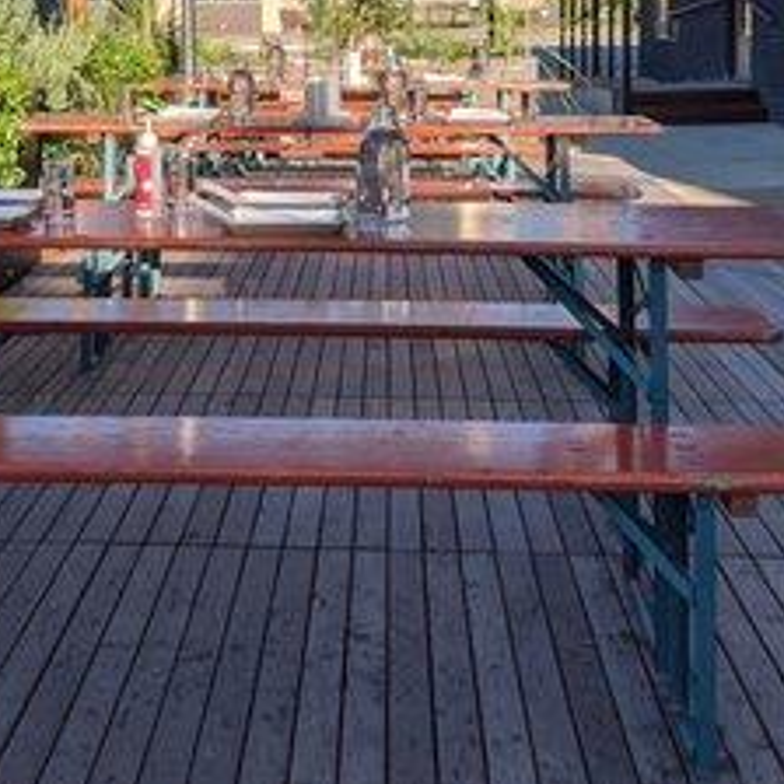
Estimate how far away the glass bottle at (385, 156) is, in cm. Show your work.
Endpoints: (382, 101), (382, 226)
Physical span ≈ 26.0 cm
Apparent span = 226 - 101 = 125 px
Focal length ≈ 1790 px
Distance from the camera = focal length * physical span / apparent span = 1790 * 26.0 / 125 = 372.3 cm
